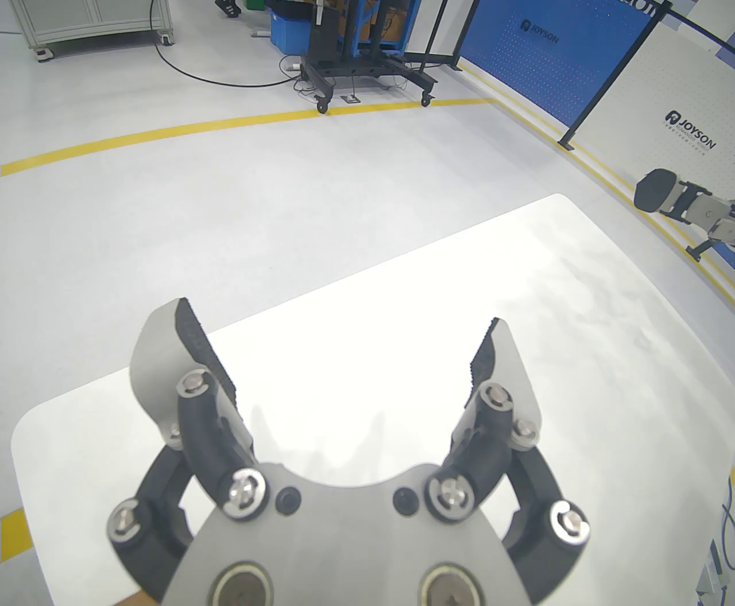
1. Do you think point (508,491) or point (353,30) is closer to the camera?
point (508,491)
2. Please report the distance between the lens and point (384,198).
roughly 4.8 ft
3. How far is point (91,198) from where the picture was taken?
roughly 3.5 ft
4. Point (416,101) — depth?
roughly 7.3 ft
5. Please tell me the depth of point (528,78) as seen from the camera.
roughly 8.1 ft
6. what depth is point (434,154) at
roughly 6.0 ft
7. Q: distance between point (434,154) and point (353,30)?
roughly 3.4 ft
